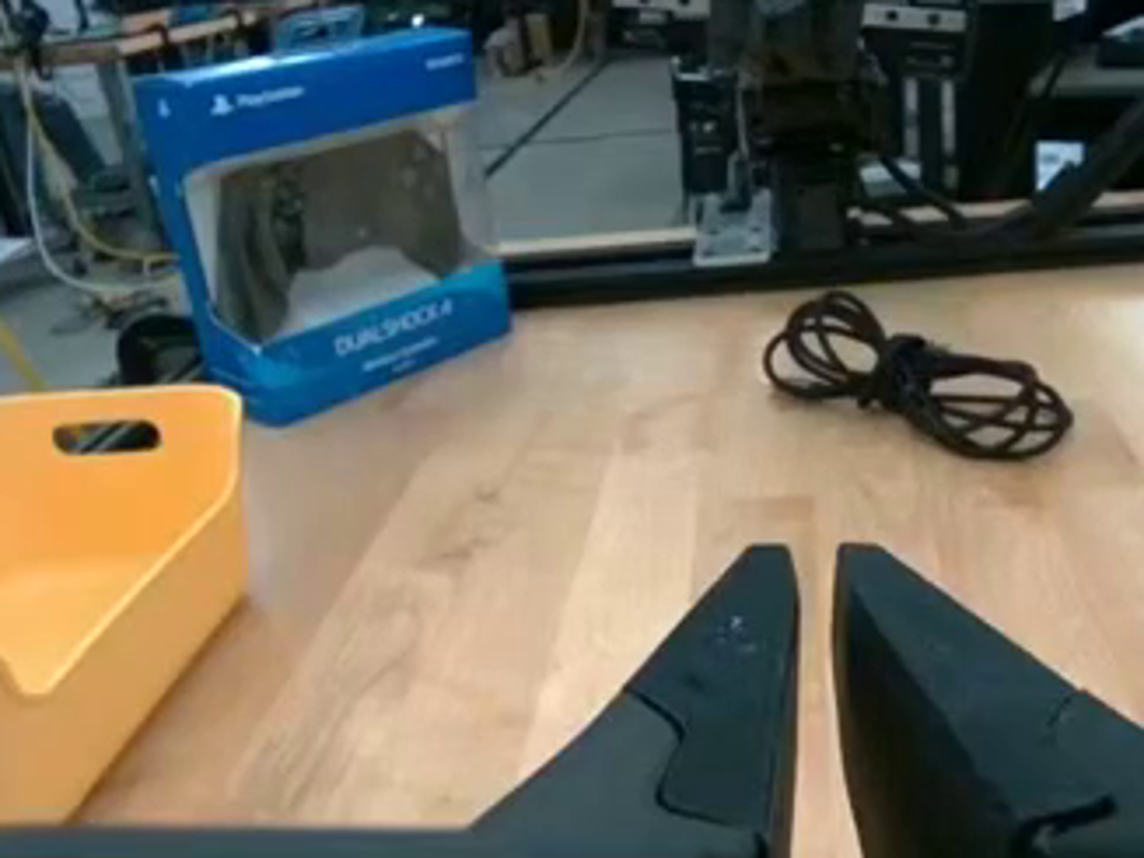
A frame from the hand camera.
So the gripper opens to 10 in. Is the blue cardboard box located at (320, 173) narrow enough for it? Return JSON. Answer: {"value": true}
Left or right: in which direction does the blue cardboard box located at (320, 173) need to move to be horizontally centred, with the camera kept still? Return JSON. Answer: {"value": "right"}
